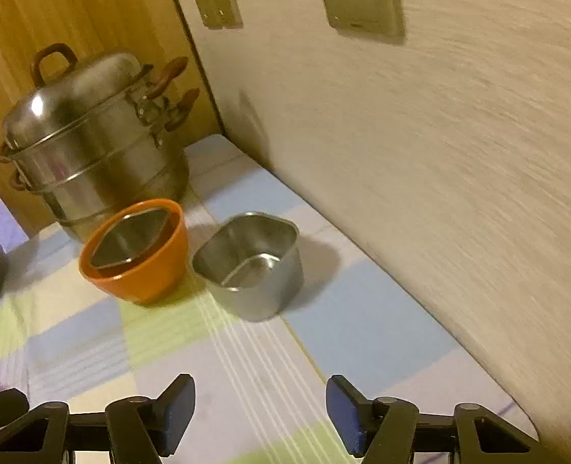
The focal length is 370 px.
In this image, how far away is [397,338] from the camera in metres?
0.335

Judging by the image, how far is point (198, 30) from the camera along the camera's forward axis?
0.641 m

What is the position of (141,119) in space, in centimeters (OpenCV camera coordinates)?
(-20.3, -16.8, 50.5)

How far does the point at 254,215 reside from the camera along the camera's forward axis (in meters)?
0.434

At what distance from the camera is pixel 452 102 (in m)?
0.216

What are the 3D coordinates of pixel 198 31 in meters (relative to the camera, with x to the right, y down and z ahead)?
(-0.156, -0.393, 0.644)

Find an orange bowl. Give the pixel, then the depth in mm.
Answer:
(140, 266), 387 mm

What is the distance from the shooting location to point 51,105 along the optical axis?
0.437 meters

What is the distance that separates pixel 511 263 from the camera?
223mm

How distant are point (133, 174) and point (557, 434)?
0.591m

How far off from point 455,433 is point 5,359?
61.3 centimetres

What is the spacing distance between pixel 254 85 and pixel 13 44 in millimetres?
492

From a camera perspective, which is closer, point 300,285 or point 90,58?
point 300,285

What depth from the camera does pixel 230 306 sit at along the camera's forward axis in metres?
0.390

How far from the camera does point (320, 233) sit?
47.7 centimetres

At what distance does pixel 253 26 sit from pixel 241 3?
0.115 ft

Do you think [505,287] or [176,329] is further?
[176,329]
